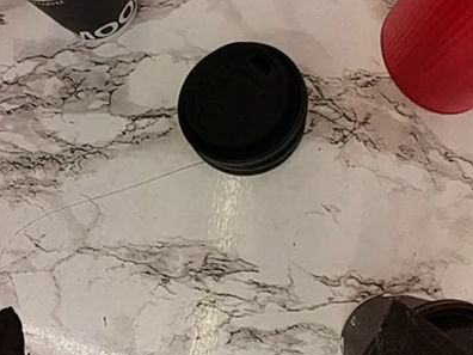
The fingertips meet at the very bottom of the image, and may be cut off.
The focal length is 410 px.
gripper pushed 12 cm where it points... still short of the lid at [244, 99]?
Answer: yes
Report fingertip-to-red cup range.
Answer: ~20.5 cm
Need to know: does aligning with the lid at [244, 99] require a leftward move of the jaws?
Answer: no
